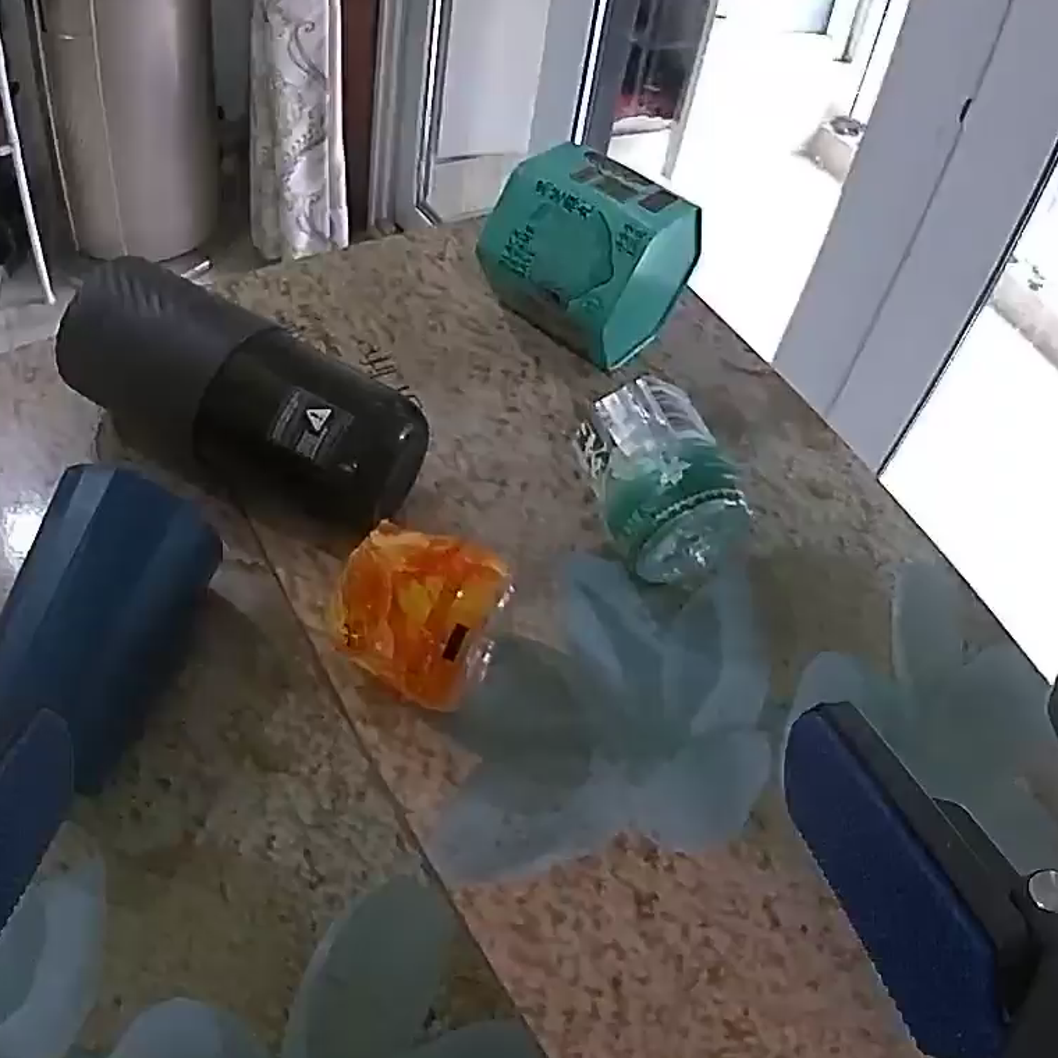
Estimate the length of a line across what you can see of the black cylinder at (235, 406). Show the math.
Actual size ≈ 7.2 cm
Edges: (204, 470), (275, 324)
Size in pixels = √((275 − 204)² + (470 − 324)²) = 162 px
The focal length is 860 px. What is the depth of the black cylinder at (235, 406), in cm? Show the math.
Depth = focal length × actual size ÷ size in pixels = 860 × 7.2 ÷ 162 = 38.2 cm
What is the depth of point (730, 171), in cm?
226.2
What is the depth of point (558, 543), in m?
0.399
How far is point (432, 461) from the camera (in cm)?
42.5
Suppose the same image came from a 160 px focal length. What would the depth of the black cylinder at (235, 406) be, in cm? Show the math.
Depth = focal length × actual size ÷ size in pixels = 160 × 7.2 ÷ 162 = 7.1 cm
